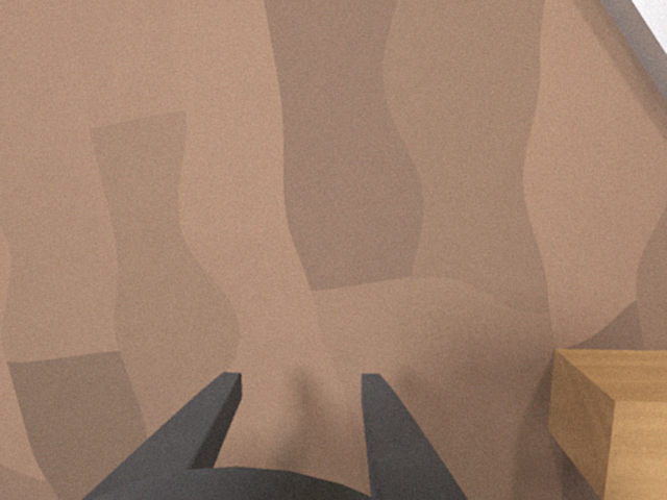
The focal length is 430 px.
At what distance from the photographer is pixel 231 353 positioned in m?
0.183

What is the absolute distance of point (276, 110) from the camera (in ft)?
0.542

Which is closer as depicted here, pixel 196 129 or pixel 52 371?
pixel 196 129

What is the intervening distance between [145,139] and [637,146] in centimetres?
18.9

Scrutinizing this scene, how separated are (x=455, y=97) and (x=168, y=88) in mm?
110

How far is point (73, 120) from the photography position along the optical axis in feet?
0.556

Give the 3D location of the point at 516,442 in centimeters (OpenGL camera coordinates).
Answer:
(7.8, -8.2, -18.4)

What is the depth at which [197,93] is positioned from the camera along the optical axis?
166 millimetres

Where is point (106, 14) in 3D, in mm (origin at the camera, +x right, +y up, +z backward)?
(-86, 89, -162)

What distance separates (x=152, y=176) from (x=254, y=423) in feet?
0.372

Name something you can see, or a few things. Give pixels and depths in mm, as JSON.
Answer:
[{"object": "block", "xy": [613, 419], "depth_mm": 136}]

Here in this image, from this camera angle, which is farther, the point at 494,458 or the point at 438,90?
the point at 494,458

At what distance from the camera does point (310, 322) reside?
0.588 ft

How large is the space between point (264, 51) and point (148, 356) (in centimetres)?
13.4

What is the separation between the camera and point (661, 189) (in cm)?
16.4

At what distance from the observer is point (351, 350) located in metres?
0.180

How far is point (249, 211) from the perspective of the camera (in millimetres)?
172

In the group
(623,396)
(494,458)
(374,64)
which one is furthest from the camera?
(494,458)
